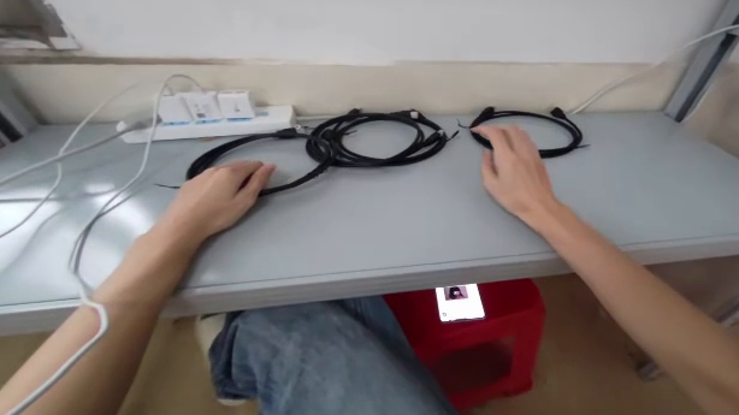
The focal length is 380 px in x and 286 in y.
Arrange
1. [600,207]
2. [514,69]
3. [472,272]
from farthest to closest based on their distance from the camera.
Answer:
1. [514,69]
2. [600,207]
3. [472,272]

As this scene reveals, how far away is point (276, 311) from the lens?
1.612 feet

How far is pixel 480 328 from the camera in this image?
0.683 metres

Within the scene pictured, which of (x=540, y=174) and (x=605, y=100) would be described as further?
(x=605, y=100)

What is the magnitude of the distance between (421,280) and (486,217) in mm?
113

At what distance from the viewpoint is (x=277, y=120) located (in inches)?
24.57

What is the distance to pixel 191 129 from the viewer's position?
625 mm

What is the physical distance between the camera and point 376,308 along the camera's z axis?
0.548 metres

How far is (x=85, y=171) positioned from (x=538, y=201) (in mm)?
578

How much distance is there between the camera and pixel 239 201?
45.9 cm

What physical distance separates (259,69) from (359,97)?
16.3 centimetres

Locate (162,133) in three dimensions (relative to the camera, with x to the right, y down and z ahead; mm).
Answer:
(-298, -150, 624)

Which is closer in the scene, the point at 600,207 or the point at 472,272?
the point at 472,272

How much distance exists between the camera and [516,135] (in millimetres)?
406

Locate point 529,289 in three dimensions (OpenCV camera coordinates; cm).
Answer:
(27.9, 18.9, 68.2)

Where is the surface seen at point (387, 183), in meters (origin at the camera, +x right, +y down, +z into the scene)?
(0.023, -0.040, 0.497)

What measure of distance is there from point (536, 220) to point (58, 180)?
1.871 ft

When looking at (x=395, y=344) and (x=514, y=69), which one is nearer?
(x=395, y=344)

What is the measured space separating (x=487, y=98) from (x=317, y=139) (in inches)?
12.06

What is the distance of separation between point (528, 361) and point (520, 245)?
1.935 ft

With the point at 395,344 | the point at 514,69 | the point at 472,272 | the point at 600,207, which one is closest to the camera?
the point at 472,272

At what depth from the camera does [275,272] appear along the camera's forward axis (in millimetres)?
412

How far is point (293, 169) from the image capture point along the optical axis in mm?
527
